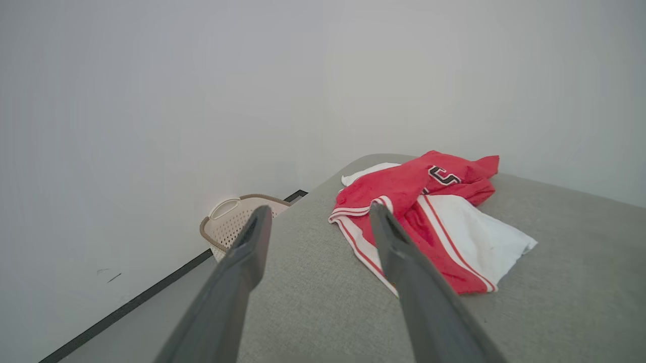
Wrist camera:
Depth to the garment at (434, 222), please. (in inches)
11.6 inches

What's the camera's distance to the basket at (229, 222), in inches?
34.1 inches

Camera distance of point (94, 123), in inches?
20.2 inches

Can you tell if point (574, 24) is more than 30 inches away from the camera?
no

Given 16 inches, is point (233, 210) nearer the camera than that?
no

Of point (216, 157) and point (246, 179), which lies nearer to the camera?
point (216, 157)

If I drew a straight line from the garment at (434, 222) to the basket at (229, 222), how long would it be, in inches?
29.1 inches

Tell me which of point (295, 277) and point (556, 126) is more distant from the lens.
point (556, 126)

